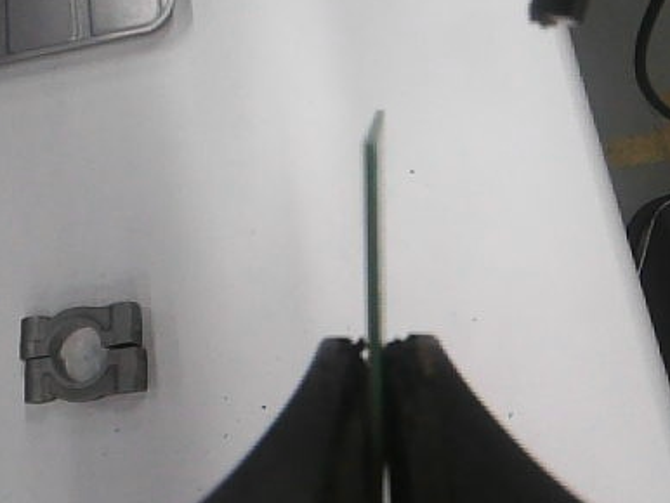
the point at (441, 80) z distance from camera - 15 in
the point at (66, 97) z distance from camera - 17 in
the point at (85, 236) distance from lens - 16 in
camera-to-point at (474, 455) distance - 3 in
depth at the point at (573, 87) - 15 in
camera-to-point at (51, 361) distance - 15 in
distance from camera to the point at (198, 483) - 14 in
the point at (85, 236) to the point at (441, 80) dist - 7 in
